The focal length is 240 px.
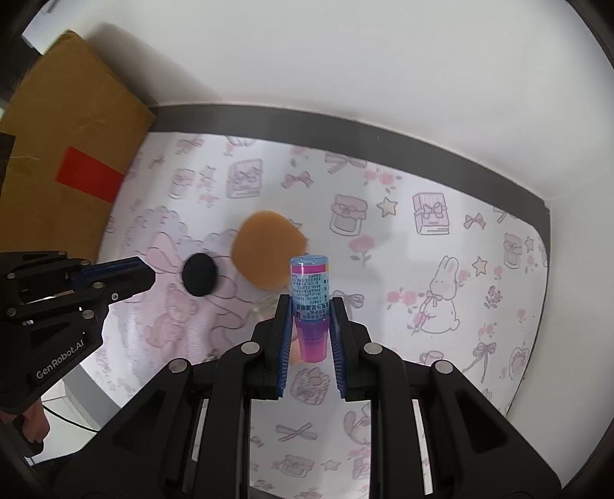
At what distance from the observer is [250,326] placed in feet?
0.633

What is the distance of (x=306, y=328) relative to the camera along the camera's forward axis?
0.355ft

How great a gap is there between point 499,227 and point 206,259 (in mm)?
290

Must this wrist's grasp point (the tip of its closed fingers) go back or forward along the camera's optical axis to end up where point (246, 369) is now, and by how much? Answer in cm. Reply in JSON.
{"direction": "back", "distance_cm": 6.1}

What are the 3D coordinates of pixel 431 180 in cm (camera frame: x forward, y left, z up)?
(20.0, -11.8, 5.9)

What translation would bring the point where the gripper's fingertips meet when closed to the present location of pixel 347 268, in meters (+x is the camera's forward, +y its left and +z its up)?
(0.065, -0.031, 0.015)

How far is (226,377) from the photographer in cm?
6.0

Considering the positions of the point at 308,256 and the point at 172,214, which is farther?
the point at 172,214

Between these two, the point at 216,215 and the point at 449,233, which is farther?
the point at 216,215

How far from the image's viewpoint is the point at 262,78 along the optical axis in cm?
19.3

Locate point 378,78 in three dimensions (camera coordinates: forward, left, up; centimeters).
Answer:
(15.7, -5.8, 13.6)

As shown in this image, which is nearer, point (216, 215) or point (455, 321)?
point (455, 321)

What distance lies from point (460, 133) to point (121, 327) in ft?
1.401

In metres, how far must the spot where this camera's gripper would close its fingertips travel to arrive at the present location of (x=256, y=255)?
0.078

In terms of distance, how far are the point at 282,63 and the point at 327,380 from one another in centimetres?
28.2

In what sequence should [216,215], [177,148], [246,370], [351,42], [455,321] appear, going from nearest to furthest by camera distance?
1. [246,370]
2. [351,42]
3. [455,321]
4. [216,215]
5. [177,148]

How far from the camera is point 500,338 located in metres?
0.164

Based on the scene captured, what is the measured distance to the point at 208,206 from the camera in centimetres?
21.8

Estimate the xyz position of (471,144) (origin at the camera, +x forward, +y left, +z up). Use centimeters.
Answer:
(18.2, -16.5, 9.9)

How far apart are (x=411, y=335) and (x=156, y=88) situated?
41.5cm

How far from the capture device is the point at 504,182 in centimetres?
19.2

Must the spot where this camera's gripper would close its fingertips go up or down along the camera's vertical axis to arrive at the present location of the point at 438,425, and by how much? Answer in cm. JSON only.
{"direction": "down", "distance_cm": 1.6}

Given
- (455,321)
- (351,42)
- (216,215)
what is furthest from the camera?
(216,215)

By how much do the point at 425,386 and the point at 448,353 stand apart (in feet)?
0.492

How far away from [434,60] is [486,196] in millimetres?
147

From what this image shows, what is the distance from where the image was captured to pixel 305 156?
0.711ft

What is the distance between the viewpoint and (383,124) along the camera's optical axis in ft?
0.699
